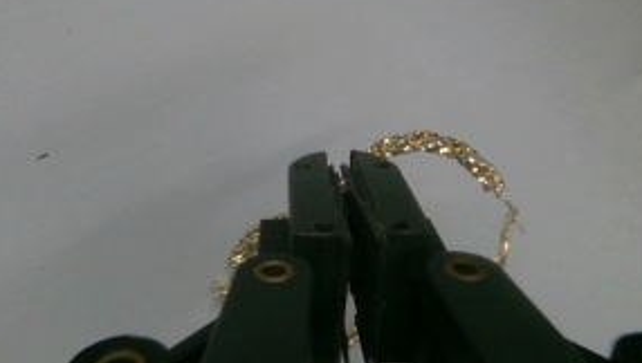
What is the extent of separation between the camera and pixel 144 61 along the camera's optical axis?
0.18m

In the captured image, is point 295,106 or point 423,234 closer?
point 423,234

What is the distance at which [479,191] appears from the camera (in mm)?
168

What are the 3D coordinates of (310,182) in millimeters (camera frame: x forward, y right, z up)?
(97, -2, 0)

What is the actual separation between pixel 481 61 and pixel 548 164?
0.05 meters

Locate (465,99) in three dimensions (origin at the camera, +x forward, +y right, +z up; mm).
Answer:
(188, 54, 31)

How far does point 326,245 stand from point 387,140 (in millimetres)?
95

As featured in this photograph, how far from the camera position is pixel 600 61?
20.8cm

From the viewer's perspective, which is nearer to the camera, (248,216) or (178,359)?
(178,359)

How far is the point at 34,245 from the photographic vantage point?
0.455ft

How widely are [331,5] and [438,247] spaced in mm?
150

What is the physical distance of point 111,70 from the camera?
17.2 centimetres

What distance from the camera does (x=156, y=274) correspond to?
0.14m

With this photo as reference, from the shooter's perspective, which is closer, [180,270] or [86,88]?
[180,270]

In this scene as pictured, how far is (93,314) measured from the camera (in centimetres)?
13.2

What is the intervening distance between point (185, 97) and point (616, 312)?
0.15m

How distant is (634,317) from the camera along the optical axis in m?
0.15
